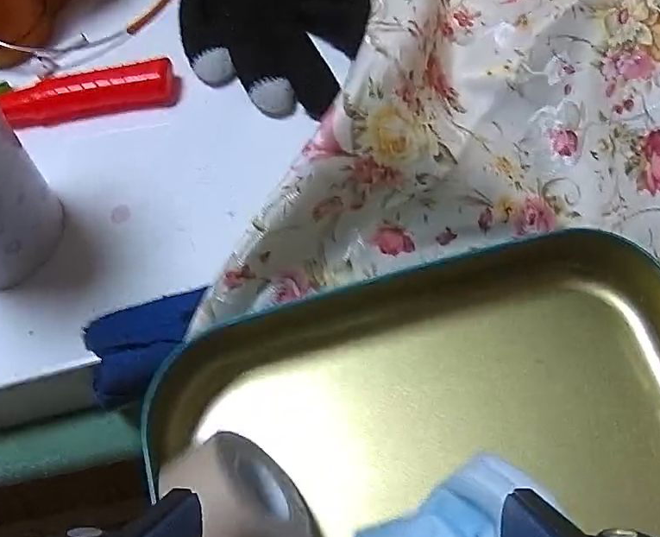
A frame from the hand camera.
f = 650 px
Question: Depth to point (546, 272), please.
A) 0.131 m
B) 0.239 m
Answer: B) 0.239 m

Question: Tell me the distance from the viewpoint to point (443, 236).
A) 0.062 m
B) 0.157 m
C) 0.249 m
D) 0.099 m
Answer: C) 0.249 m

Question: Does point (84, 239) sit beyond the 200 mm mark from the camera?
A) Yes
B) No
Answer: A) Yes

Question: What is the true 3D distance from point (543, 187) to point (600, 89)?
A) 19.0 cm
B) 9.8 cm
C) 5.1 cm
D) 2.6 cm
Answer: C) 5.1 cm

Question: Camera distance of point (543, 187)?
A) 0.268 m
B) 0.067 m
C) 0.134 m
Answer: A) 0.268 m

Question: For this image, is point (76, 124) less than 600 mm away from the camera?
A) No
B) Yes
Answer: B) Yes

